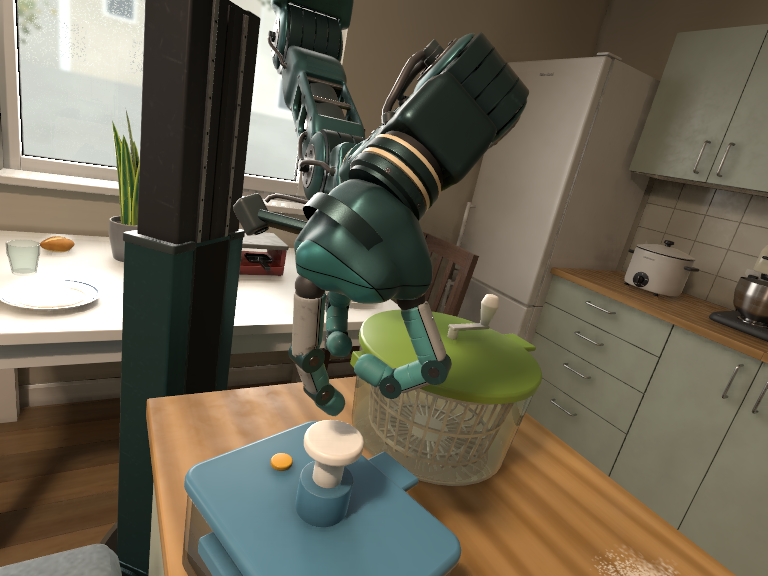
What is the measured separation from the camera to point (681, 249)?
2260 millimetres

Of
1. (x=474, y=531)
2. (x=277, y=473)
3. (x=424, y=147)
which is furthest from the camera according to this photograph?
(x=474, y=531)

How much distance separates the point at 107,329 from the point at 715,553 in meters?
2.141

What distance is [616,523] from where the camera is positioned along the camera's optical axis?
571mm

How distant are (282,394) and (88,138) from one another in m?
3.230

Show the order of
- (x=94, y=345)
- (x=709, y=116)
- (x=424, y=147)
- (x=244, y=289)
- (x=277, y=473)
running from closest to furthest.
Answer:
(x=424, y=147) → (x=277, y=473) → (x=94, y=345) → (x=244, y=289) → (x=709, y=116)

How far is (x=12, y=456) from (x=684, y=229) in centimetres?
305.3

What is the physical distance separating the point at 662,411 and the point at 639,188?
1.194m

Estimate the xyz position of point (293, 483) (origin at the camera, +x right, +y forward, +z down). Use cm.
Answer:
(-8.0, 39.2, 17.2)

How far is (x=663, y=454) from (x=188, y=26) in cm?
208.7

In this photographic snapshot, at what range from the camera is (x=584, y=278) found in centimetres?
209.4

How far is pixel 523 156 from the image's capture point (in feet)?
7.459

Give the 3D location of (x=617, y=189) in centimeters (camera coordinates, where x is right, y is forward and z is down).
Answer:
(118.9, 226.7, -50.2)

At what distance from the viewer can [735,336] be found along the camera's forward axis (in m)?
1.620

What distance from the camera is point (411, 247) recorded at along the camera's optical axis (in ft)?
0.913

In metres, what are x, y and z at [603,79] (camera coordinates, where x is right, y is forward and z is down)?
(0.957, 1.942, -0.909)

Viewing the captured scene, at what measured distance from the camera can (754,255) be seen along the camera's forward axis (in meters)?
2.005

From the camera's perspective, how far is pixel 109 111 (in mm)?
3053

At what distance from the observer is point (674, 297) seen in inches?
82.41

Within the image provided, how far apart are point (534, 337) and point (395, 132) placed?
2.207m

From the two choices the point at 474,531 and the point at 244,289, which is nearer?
the point at 474,531

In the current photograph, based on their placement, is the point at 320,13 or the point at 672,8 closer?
the point at 320,13
